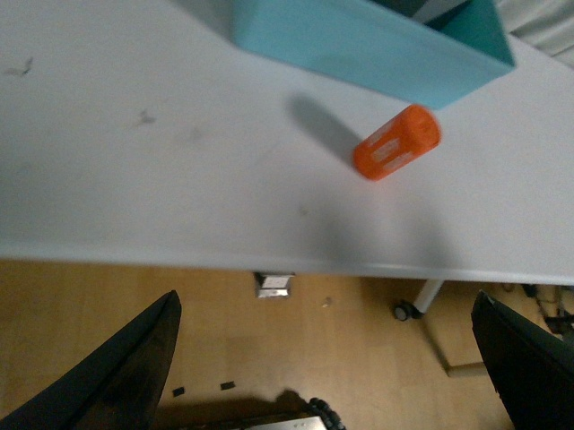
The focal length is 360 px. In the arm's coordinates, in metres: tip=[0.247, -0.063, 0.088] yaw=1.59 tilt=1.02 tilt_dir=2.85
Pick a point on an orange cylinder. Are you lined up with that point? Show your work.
Orange cylinder: at (411, 133)
Where the gripper would land if lowered vertically: (176, 343)
Error right in the image ≈ 0.159 m
Error up in the image ≈ 0.177 m
Image right, in the arm's axes = (cos(yaw), sin(yaw)) = (cos(1.59), sin(1.59)) = (-0.019, 1.000)
Image up, in the arm's axes = (-sin(yaw), cos(yaw)) = (-1.000, -0.019)
Move = error right × image right + error up × image up = 0.159 × (-0.019, 1.000) + 0.177 × (-1.000, -0.019) = (-0.180, 0.156) m
Target = tip + move = (0.247, -0.063) + (-0.180, 0.156) = (0.067, 0.093) m
Distance to move = √((-0.180)² + 0.156²) = 0.238 m
Lined up (within 0.02 m)? 0.238 ≥ 0.02, so no
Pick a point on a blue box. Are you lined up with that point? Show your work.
Blue box: at (291, 38)
Where the gripper would land if lowered vertically: (176, 343)
Error right in the image ≈ 0.060 m
Error up in the image ≈ 0.283 m
Image right, in the arm's axes = (cos(yaw), sin(yaw)) = (cos(1.59), sin(1.59)) = (-0.019, 1.000)
Image up, in the arm's axes = (-sin(yaw), cos(yaw)) = (-1.000, -0.019)
Move = error right × image right + error up × image up = 0.060 × (-0.019, 1.000) + 0.283 × (-1.000, -0.019) = (-0.284, 0.055) m
Target = tip + move = (0.247, -0.063) + (-0.284, 0.055) = (-0.037, -0.008) m
Distance to move = √((-0.284)² + 0.055²) = 0.289 m
Lined up (within 0.02 m)? 0.289 ≥ 0.02, so no
